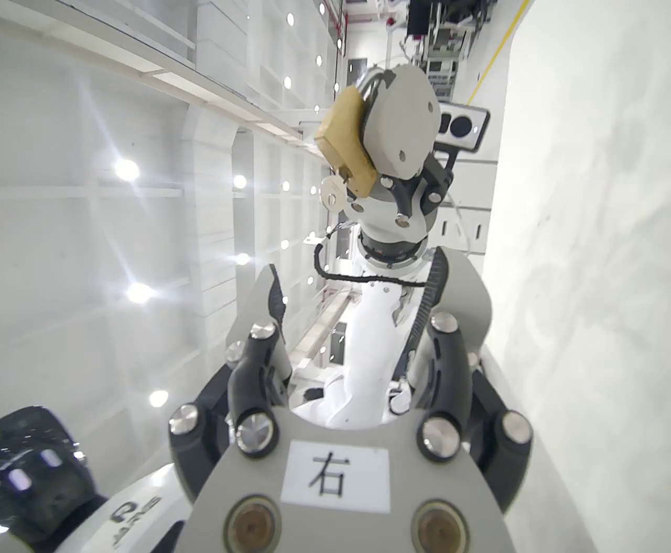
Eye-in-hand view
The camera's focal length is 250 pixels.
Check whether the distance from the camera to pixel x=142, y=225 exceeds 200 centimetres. yes
